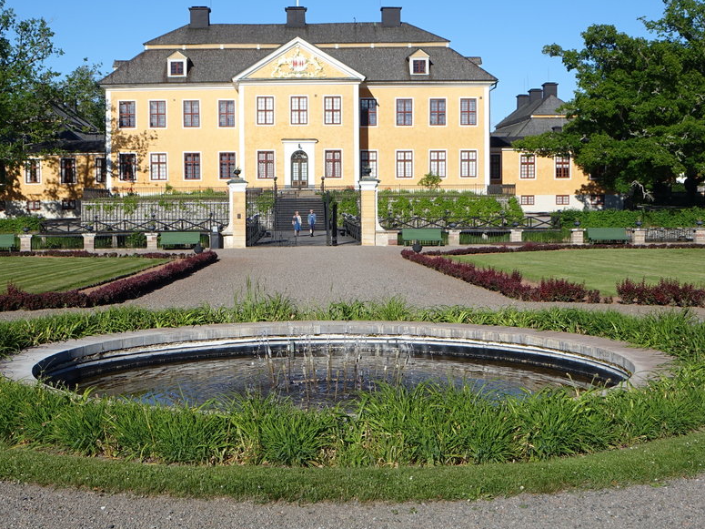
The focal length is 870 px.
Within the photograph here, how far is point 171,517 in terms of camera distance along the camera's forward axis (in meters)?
5.54

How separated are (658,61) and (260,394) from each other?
121 feet

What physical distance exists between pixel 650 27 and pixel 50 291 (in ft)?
112

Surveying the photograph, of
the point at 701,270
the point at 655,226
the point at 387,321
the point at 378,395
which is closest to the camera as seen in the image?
the point at 378,395

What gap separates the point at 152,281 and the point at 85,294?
2495 mm

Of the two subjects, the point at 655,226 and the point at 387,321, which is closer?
the point at 387,321

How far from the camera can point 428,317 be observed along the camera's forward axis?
12.8 metres

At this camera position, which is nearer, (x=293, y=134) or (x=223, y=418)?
(x=223, y=418)

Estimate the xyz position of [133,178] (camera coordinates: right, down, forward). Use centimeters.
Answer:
(-1235, -487, 4825)

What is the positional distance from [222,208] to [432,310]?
26.6m

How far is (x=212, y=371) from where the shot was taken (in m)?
10.4

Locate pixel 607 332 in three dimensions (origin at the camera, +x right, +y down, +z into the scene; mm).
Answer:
(3322, 885, 11607)

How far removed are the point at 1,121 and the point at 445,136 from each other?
23348 mm

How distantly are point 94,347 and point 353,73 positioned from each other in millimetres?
37075

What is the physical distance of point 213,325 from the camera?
40.2ft

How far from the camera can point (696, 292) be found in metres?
15.5

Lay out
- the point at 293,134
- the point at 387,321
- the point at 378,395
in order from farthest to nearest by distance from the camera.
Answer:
the point at 293,134, the point at 387,321, the point at 378,395

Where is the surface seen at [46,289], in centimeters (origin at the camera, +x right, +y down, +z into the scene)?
(-615, 50, 1723)

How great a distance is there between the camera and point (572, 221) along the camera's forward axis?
35308 millimetres

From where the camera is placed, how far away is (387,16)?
5235 cm

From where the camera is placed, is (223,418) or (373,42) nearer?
(223,418)

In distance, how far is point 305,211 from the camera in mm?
40557

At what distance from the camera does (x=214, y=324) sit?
12.4 meters
